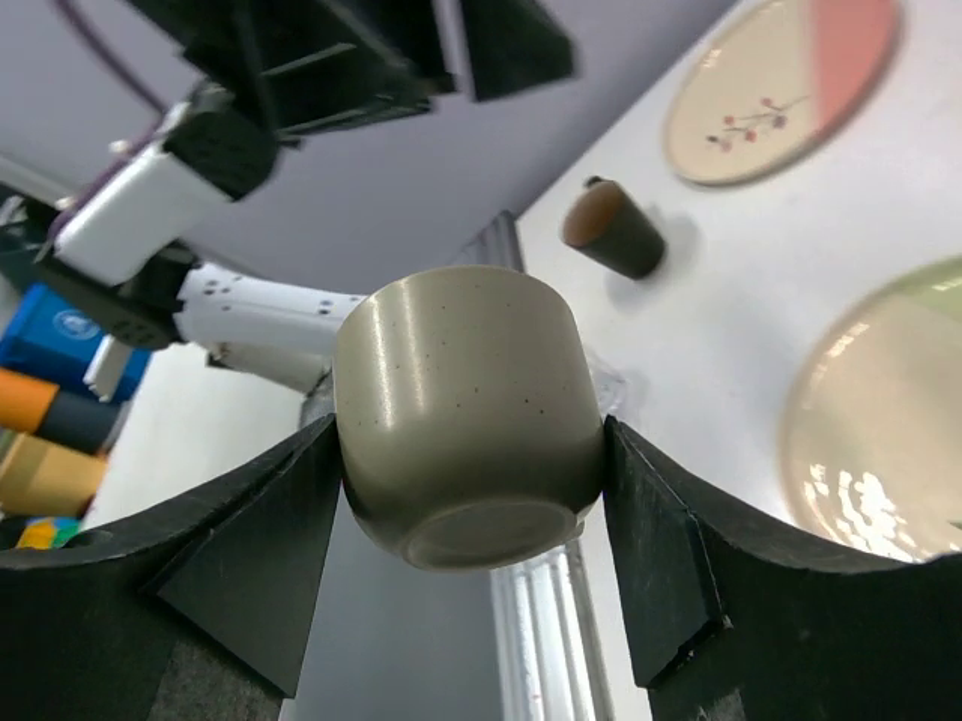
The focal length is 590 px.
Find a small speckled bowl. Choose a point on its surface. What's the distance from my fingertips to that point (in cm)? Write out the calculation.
Where the fingertips would meet: pixel (471, 430), depth: about 14.9 cm
Small speckled bowl: pixel (469, 419), depth: about 11.5 cm
Forward = object depth - fingertip depth = 11.5 - 14.9 = -3.4 cm
Right of the fingertips: about 0.1 cm
Down from the fingertips: about -0.6 cm
Total distance = sqrt(forward^2 + right^2 + down^2) = sqrt((-3.4)^2 + 0.1^2 + (-0.6)^2) = 3.5 cm
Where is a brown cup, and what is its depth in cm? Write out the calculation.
Location: (606, 226)
Edges: (574, 204), (664, 254)
Span in pixels = sqrt((664 - 574)^2 + (254 - 204)^2) = 103 px
Real span: about 9.4 cm
Distance from the camera = focal length * real span / span in pixels = 590 * 9.4 / 103 = 53.8 cm
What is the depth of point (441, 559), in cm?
13.1
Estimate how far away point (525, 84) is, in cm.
24.5
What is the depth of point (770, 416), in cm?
39.9
